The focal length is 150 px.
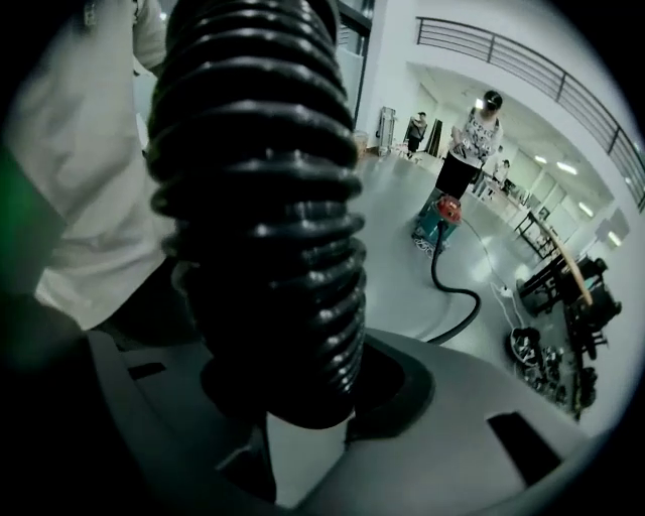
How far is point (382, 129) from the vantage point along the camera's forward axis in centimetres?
268.1

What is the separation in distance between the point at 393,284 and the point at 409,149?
17.542ft

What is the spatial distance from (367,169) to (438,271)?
2.044 m

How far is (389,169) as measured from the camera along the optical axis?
8.330 feet

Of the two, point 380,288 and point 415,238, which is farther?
point 415,238

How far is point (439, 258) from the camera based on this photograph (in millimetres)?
1231

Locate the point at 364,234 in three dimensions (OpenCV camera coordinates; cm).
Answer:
(41.8, -16.0, 135.2)

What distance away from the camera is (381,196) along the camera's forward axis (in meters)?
1.837

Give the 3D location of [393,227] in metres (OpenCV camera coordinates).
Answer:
(0.765, -0.251, 1.454)

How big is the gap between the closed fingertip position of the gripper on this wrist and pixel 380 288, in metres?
1.037

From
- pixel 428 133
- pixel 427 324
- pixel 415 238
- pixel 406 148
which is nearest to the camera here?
pixel 427 324

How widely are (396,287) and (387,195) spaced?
1.375m

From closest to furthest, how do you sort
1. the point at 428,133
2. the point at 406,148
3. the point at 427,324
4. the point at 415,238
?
the point at 427,324, the point at 415,238, the point at 406,148, the point at 428,133

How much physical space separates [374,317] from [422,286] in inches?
19.87

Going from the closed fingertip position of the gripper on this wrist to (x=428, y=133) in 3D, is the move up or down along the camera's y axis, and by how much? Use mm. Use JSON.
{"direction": "up", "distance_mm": 5471}

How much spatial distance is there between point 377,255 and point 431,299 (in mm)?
552

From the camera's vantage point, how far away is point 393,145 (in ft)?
10.804

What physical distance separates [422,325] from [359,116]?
3598mm

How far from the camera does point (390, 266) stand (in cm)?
114.6

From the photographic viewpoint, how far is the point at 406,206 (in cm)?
175.1

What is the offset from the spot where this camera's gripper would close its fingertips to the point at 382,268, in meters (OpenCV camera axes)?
(0.504, 0.077, 1.023)

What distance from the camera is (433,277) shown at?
106.8 centimetres

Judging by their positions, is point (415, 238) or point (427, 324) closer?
point (427, 324)

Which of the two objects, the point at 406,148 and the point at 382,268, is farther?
the point at 406,148

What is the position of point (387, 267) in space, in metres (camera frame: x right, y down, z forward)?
(0.543, 0.123, 1.137)

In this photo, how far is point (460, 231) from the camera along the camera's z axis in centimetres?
155.0
